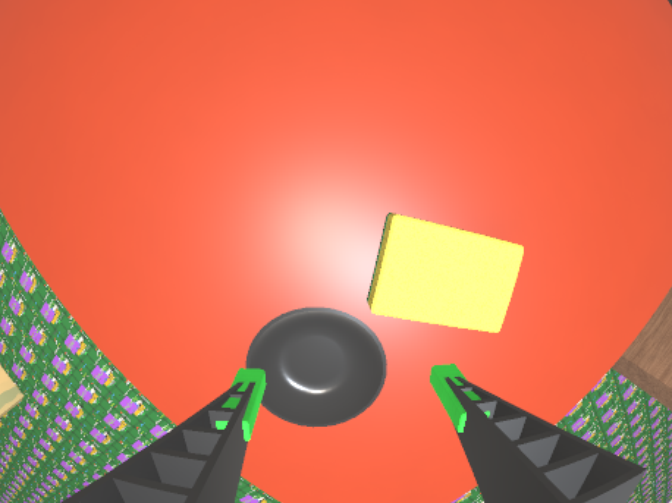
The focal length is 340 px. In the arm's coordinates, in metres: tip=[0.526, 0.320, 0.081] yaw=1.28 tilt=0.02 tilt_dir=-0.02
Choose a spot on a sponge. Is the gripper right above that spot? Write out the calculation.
Sponge: pixel (443, 274)
Spot straight below the gripper: (334, 282)
Offset right in the image ≈ 0.078 m
Offset up in the image ≈ 0.011 m
Image right, in the arm's axes = (cos(yaw), sin(yaw)) = (cos(1.28), sin(1.28)) = (0.287, 0.958)
Image up, in the arm's axes = (-sin(yaw), cos(yaw)) = (-0.958, 0.287)
Move = offset right × image right + offset up × image up = 0.078 × (0.287, 0.958) + 0.011 × (-0.958, 0.287) = (0.012, 0.078) m
Goal = tip + move = (0.526, 0.320) + (0.012, 0.078) = (0.538, 0.398) m
Distance to move = √(0.012² + 0.078²) = 0.079 m
Lined up (within 0.02 m)? 0.079 ≥ 0.02, so no
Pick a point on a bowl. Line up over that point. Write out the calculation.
Bowl: pixel (319, 365)
Spot straight below the gripper: (334, 282)
Offset right in the image ≈ -0.012 m
Offset up in the image ≈ -0.070 m
Image right, in the arm's axes = (cos(yaw), sin(yaw)) = (cos(1.28), sin(1.28)) = (0.287, 0.958)
Image up, in the arm's axes = (-sin(yaw), cos(yaw)) = (-0.958, 0.287)
Move = offset right × image right + offset up × image up = -0.012 × (0.287, 0.958) + (-0.070) × (-0.958, 0.287) = (0.064, -0.032) m
Goal = tip + move = (0.526, 0.320) + (0.064, -0.032) = (0.590, 0.288) m
Distance to move = √(0.064² + (-0.032)²) = 0.072 m
Lined up to begin with (within 0.02 m)? 0.072 ≥ 0.02, so no
